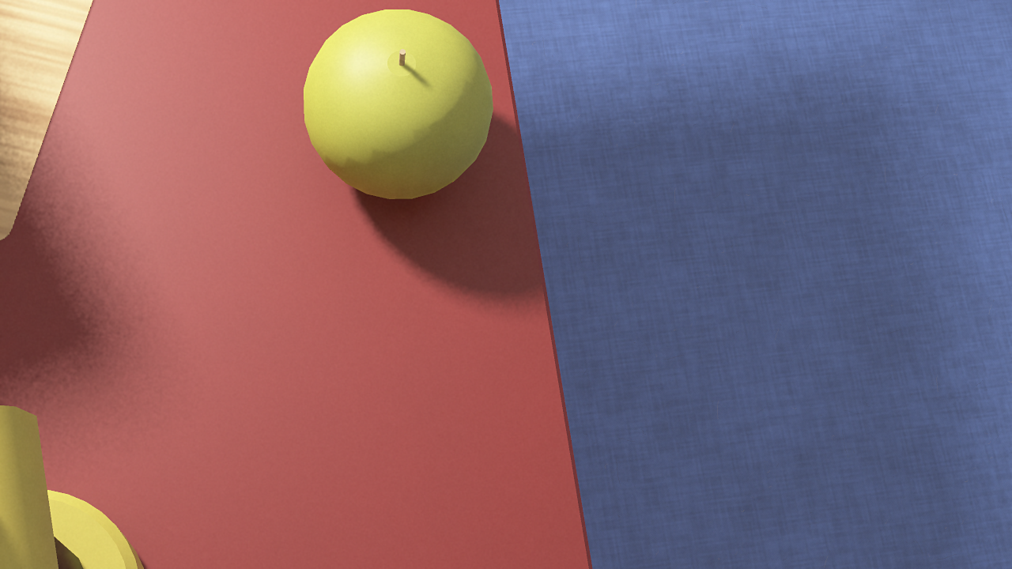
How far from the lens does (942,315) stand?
1.51 meters

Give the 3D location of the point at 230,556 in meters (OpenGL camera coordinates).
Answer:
(-0.116, -0.114, -0.611)

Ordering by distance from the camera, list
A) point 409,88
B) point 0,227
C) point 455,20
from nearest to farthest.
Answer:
point 409,88
point 0,227
point 455,20

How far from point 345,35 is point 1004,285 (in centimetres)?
109.1

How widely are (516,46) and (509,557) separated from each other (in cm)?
101.3

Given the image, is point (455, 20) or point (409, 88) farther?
point (455, 20)

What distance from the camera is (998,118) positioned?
159.8 cm

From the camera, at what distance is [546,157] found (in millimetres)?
1525

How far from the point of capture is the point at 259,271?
0.65 metres

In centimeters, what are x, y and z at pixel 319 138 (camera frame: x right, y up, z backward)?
(-8.0, 6.3, -62.7)

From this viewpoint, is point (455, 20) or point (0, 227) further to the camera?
point (455, 20)

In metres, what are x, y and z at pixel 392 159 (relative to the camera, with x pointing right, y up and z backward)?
(-0.048, 0.053, -0.614)

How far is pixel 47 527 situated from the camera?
17.75 inches

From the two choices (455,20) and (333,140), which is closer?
(333,140)

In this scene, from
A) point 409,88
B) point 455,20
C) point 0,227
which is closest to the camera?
point 409,88

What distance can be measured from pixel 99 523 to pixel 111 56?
0.749 feet

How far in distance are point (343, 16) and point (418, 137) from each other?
0.12m

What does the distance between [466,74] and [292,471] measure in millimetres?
185

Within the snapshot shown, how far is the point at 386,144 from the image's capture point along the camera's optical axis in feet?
2.00

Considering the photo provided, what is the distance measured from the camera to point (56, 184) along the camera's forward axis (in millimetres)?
657

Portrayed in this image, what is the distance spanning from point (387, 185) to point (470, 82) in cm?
5.7

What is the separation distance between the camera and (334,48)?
0.62m

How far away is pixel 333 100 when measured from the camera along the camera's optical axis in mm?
613
